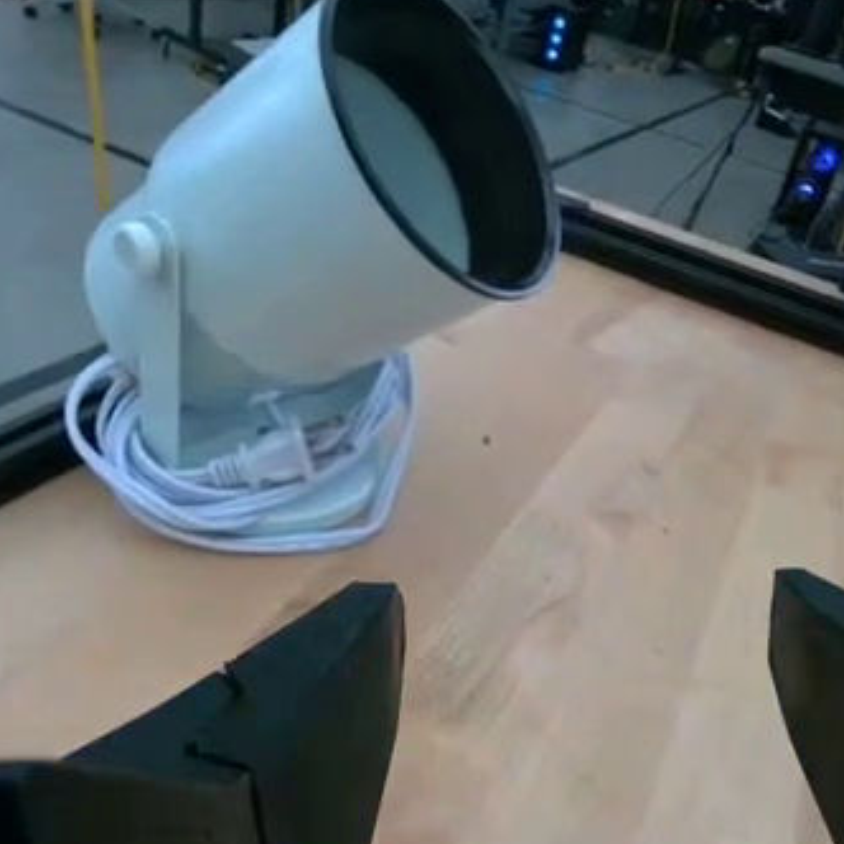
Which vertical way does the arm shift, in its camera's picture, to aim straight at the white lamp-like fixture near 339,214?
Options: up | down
up
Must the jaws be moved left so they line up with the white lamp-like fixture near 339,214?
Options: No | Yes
Yes
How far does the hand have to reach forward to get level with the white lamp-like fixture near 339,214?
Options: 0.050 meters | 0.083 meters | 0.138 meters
0.138 meters
